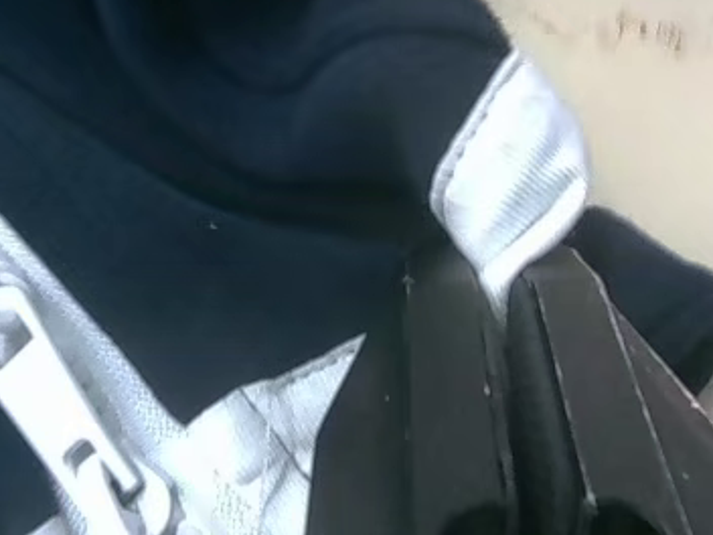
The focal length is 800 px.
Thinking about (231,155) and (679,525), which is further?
(231,155)

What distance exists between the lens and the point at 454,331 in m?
0.071

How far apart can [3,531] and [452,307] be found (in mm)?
59

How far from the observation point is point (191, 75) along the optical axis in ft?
0.326

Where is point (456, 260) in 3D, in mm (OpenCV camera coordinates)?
(10, -1, 79)

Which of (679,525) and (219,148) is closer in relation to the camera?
(679,525)

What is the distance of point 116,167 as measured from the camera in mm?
96

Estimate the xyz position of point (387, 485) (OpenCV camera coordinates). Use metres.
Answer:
(0.002, 0.017, 0.063)

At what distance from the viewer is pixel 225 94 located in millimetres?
100

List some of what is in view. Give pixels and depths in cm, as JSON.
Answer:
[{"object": "white zipper", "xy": [45, 412], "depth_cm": 9.3}]

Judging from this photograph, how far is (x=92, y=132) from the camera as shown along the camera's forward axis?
96 mm

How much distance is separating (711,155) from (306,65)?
75mm

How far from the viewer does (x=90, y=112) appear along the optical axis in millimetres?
96

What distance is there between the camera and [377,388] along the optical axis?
0.228 feet

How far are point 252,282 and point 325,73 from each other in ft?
0.088

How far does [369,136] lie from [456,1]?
0.023m

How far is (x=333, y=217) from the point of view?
0.096 m
